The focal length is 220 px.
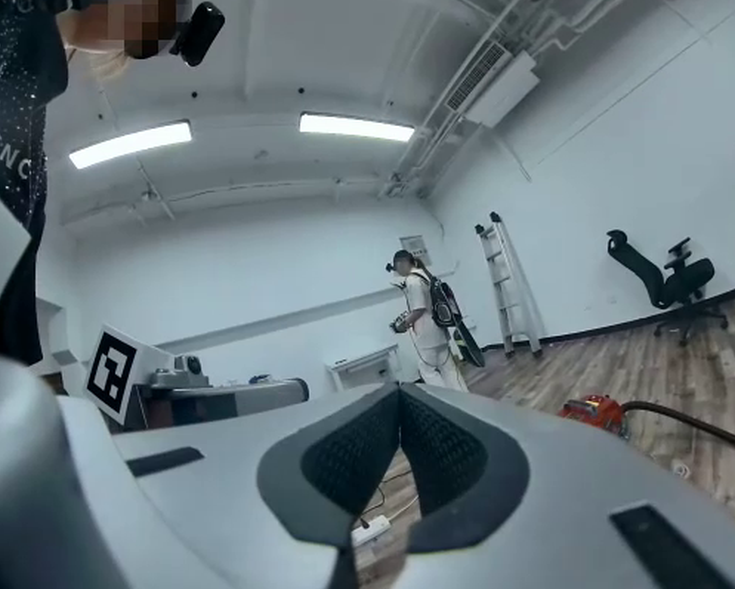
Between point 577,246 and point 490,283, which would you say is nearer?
point 577,246

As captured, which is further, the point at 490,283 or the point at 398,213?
the point at 398,213

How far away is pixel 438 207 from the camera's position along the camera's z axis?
376.9 cm

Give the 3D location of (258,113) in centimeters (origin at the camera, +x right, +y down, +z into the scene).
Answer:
(-118.6, -181.6, 181.6)

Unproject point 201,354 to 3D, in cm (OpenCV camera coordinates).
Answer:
(-205.7, 74.8, 247.6)

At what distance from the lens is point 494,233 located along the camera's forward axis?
9.341ft

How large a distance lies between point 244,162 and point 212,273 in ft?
4.81

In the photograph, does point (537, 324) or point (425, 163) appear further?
point (425, 163)

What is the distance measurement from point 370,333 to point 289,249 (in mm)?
1627

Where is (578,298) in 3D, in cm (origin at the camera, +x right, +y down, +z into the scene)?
(245.3, 7.9, 194.2)

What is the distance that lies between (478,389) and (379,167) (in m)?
3.42

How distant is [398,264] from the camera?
220.0 centimetres

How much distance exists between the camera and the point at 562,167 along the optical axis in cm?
171.4

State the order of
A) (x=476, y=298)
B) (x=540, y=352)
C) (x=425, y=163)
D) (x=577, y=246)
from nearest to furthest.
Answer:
(x=577, y=246), (x=540, y=352), (x=425, y=163), (x=476, y=298)

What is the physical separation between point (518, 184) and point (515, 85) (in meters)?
1.22

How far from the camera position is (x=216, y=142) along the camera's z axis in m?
2.06

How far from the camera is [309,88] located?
184.6cm

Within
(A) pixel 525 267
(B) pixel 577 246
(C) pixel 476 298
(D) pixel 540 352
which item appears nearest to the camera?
(B) pixel 577 246

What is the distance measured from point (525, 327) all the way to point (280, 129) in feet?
12.51

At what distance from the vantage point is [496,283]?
280.1cm

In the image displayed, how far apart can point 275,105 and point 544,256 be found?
358.3 cm

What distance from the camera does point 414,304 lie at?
1.89m

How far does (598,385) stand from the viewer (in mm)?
1092
